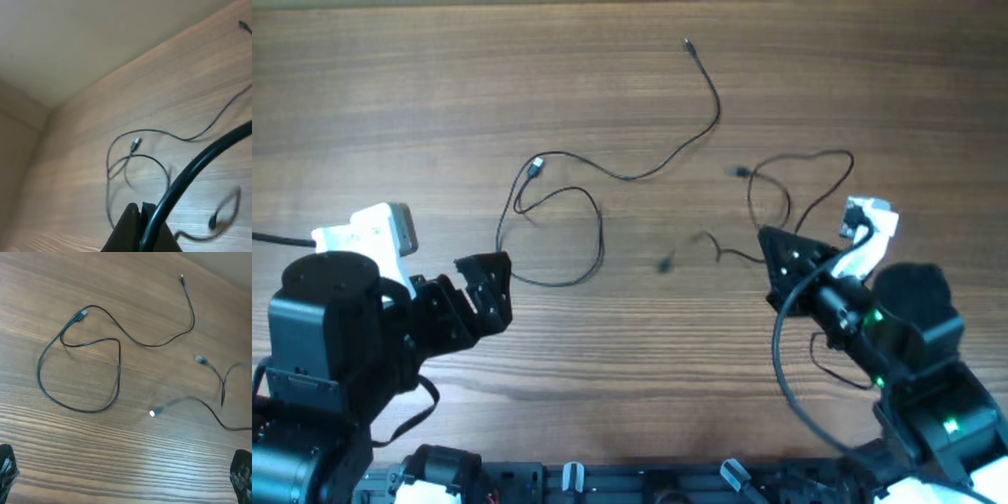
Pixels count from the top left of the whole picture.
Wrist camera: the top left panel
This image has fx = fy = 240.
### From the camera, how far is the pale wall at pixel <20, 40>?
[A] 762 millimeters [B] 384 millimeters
[A]

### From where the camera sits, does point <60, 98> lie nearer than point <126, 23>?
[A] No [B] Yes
[A]

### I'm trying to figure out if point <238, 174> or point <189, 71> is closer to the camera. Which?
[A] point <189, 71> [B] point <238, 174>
[B]

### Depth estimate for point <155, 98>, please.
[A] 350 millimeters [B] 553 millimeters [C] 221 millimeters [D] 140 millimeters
[B]

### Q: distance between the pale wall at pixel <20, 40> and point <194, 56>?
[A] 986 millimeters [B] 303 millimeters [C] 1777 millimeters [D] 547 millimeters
[D]

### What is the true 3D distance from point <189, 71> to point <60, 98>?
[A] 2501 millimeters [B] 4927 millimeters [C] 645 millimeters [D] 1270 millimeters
[C]

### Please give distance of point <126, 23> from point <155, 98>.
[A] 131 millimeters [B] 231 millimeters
[B]

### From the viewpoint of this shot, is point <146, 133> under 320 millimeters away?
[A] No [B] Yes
[A]

